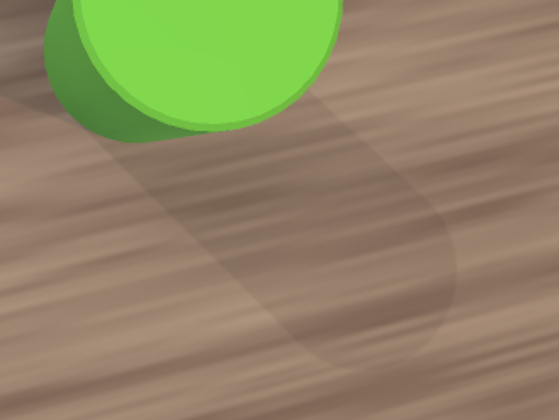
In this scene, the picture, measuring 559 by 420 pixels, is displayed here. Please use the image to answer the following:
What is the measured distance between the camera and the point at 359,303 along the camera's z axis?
0.237 metres

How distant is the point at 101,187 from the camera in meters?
0.220

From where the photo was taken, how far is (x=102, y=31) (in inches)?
5.57

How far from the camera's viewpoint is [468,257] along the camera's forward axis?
24.4 cm

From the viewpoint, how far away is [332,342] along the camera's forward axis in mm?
235

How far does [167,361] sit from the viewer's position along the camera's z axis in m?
0.225

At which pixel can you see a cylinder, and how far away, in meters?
(194, 4), 0.145 meters

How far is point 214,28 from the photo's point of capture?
0.146m

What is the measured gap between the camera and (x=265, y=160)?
23.0cm
